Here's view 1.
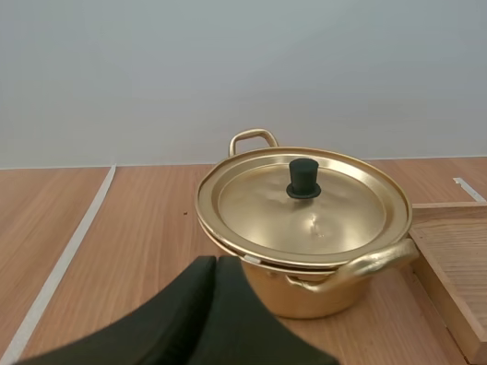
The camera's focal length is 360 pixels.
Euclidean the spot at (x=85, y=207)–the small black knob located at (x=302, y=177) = 0.26 m.
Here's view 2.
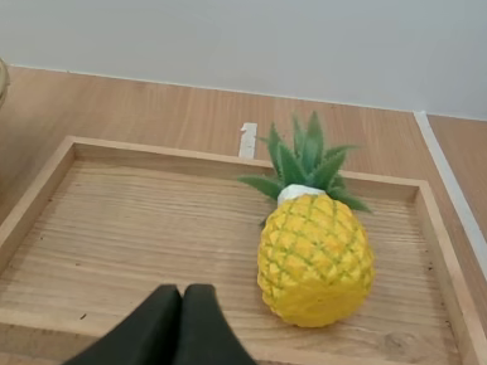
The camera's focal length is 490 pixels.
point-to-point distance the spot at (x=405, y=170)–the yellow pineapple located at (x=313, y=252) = 0.20 m.
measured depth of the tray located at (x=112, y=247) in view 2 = 0.29 m.
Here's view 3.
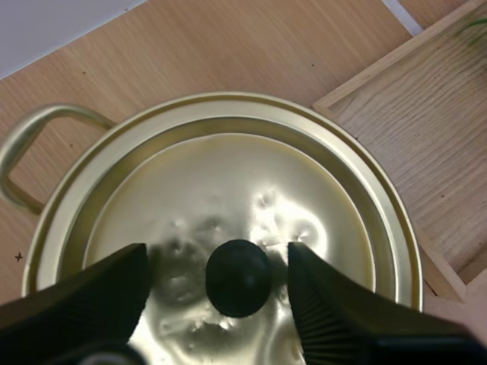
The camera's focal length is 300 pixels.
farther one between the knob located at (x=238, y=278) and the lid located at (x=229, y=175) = The lid.
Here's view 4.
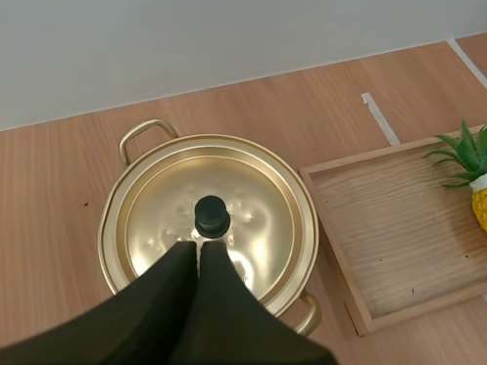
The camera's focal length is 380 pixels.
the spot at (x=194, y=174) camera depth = 0.32 m.
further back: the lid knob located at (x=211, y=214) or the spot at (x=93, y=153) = The spot at (x=93, y=153).
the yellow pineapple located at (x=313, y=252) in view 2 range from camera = 0.22 m.
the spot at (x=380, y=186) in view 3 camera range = 0.14 m.
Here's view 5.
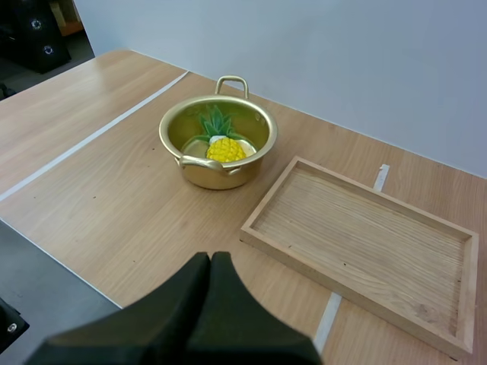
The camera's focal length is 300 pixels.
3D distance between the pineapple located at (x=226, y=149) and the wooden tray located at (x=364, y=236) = 0.21 m.
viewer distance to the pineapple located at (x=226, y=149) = 0.40 m.
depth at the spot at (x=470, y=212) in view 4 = 0.39 m.
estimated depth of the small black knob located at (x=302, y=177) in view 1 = 0.27 m.
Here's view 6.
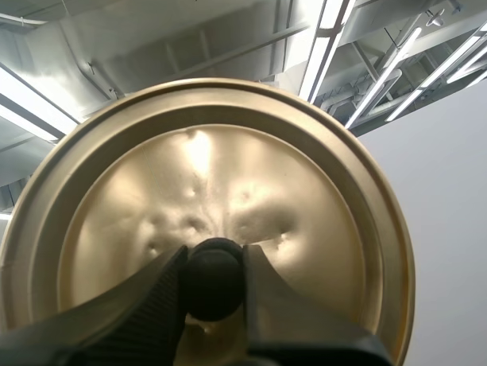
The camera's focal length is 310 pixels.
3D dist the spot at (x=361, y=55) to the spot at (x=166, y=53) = 2.23 m.
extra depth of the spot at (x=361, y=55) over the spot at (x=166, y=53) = 1.15 m.
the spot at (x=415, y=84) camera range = 4.02 m.
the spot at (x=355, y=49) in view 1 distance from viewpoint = 0.42 m.
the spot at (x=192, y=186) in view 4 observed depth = 0.32 m.
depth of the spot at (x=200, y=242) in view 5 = 0.37 m.
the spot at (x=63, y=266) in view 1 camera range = 0.33 m.
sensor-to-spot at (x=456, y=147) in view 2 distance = 0.43 m.
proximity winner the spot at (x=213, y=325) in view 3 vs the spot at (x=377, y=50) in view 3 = The spot at (x=213, y=325) in view 3.
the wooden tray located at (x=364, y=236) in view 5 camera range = 0.38 m.
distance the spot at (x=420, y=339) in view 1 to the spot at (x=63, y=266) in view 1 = 0.30 m.
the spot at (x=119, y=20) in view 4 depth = 0.34 m.
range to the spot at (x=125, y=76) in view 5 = 0.63 m.
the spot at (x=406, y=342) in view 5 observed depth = 0.30 m.
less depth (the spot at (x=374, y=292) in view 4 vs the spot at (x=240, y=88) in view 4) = The spot at (x=374, y=292) in view 4.
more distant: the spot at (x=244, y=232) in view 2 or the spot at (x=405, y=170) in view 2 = The spot at (x=405, y=170) in view 2.
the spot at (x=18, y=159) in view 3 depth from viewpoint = 0.12 m.
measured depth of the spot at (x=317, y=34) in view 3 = 0.24 m.
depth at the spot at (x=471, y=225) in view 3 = 0.21 m.
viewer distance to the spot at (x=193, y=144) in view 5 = 0.47 m.
